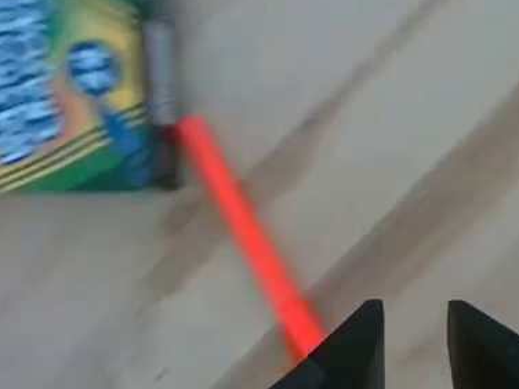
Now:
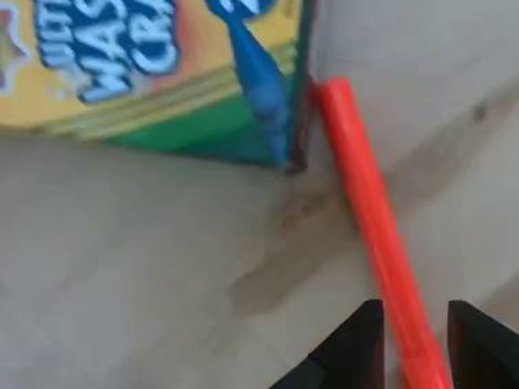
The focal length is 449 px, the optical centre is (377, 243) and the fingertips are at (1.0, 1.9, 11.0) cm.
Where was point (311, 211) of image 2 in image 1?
[192, 216]
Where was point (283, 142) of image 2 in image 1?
[147, 174]
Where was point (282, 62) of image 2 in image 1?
[134, 119]
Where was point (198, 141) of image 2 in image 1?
[84, 181]
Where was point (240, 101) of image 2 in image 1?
[109, 150]
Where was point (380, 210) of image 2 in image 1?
[238, 211]
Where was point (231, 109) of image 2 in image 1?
[103, 156]
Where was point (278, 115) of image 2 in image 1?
[138, 156]
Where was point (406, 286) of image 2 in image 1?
[272, 261]
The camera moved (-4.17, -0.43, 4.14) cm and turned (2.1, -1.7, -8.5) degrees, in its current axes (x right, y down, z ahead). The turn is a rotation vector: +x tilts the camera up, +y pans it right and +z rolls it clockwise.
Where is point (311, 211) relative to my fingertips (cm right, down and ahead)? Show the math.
In image 1: (192, 216)
Lens distortion: small
Corrected for the turn = (192, 216) rotated by (-2.1, 1.7, 8.5) degrees = (213, 207)
Parallax in x = 213 - 311 = -98 px
Pixels from centre = 213 - 377 = -164 px
Depth = (focal length × move right - pixels from centre × move ahead) / parallax = (449 × (-4.17) - (-164) × 4.14) / (-98) = (-1872.33 - (-678.96)) / (-98) = -1193.37 / (-98) = 12.2 cm
Right of the camera = (x - centre x) × depth / focal length = (311 - 377) × 12.2 / 449 = -1.8 cm
Down from the camera = (y - centre y) × depth / focal length = (211 - 243) × 12.2 / 449 = -0.9 cm
Offset = (right, down, depth) - fingertips = (-1.8, -0.9, 12.2) - (1.0, 1.9, 11.0) = (-2.8, -2.8, 1.2) cm
Between the fingers? no
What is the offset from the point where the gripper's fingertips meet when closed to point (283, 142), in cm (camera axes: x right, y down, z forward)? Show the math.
In image 1: (147, 174)
Lens distortion: small
Corrected for the turn = (147, 174) rotated by (-2.1, 1.7, 8.5) degrees = (176, 160)
Parallax in x = 176 - 283 = -107 px
Pixels from centre = 176 - 377 = -201 px
Depth = (focal length × move right - pixels from centre × move ahead) / parallax = (449 × (-4.17) - (-201) × 4.14) / (-107) = (-1872.33 - (-832.14)) / (-107) = -1040.19 / (-107) = 9.7 cm
Right of the camera = (x - centre x) × depth / focal length = (283 - 377) × 9.7 / 449 = -2.0 cm
Down from the camera = (y - centre y) × depth / focal length = (142 - 243) × 9.7 / 449 = -2.2 cm
Offset = (right, down, depth) - fingertips = (-2.0, -2.2, 9.7) - (1.0, 1.9, 11.0) = (-3.0, -4.1, -1.3) cm
Between the fingers? no
